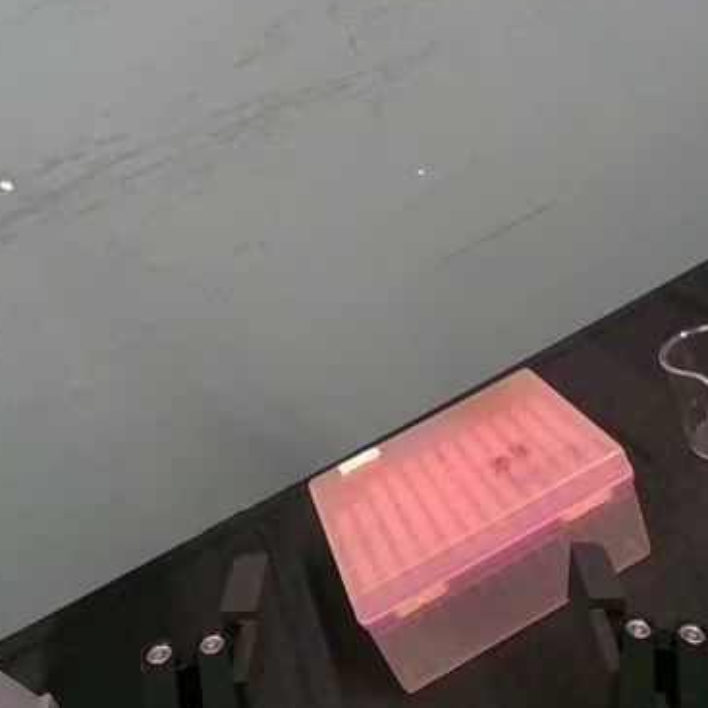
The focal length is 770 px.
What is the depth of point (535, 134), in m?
0.70
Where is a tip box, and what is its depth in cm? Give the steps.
Pixel: (475, 521)
Endpoints: (347, 594), (620, 447)
Span in the image = √((620 - 347)² + (594 - 447)²) = 310 px
True span ≈ 11.9 cm
Distance from the camera = focal length · true span / span in the image = 770 · 11.9 / 310 = 29.6 cm
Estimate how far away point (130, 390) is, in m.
0.66
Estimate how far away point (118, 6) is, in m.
0.57
